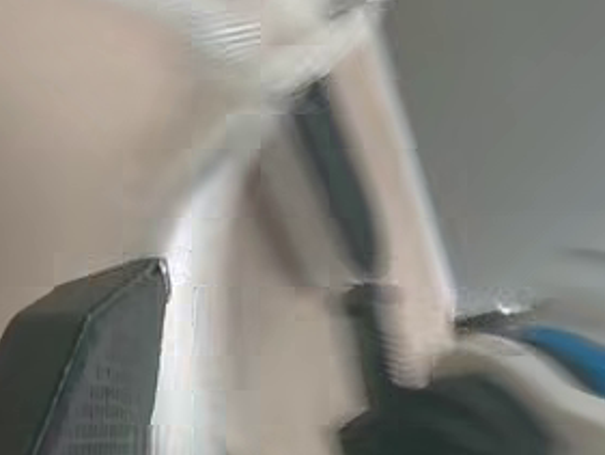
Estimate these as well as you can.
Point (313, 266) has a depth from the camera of 397 millimeters.
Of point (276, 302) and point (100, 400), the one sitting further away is point (276, 302).
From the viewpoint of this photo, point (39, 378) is 70 millimeters away.
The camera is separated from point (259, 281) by 351 millimeters.
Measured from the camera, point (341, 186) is 395 millimeters away.
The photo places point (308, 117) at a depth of 383 millimeters.
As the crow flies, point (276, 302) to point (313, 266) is 40 millimeters.
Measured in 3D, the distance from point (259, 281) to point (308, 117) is 81 millimeters.
